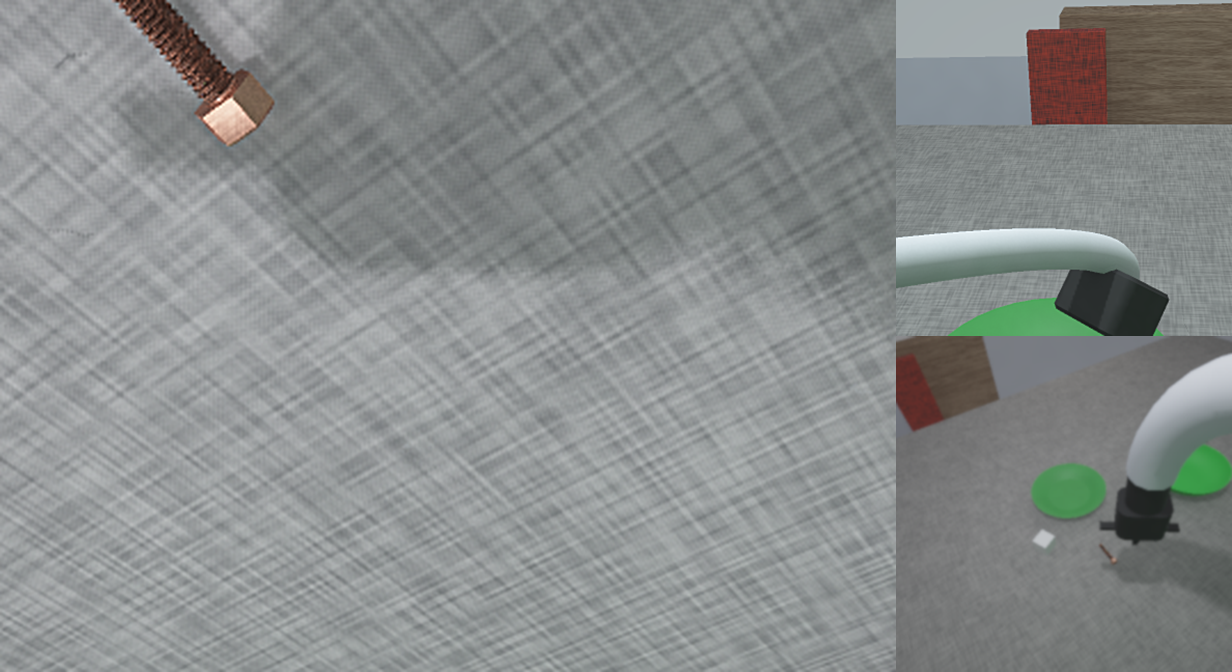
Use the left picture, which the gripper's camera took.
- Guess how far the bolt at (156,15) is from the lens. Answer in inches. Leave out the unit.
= 7.1
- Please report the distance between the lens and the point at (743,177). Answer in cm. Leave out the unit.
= 21.5
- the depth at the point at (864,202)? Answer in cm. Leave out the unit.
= 22.0
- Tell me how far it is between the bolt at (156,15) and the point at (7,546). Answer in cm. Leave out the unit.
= 17.5
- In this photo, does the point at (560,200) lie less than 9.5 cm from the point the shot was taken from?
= No
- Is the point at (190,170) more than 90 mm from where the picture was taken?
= Yes
